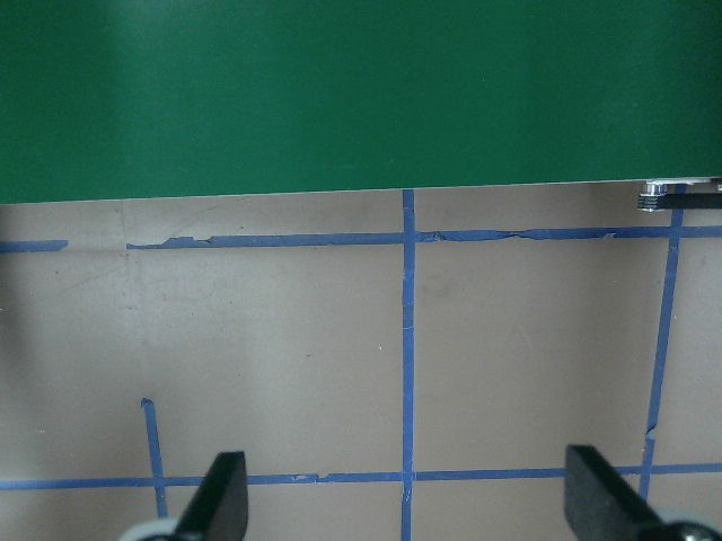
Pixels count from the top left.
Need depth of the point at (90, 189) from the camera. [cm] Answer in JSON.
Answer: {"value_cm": 37.7}
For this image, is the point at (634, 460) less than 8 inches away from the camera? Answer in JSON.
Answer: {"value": false}
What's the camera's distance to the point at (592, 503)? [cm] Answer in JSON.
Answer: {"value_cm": 12.8}
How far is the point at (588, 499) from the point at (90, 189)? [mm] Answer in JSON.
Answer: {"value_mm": 372}
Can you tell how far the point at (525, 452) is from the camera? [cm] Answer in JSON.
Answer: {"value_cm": 51.3}
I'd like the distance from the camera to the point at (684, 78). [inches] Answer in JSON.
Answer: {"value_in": 14.4}
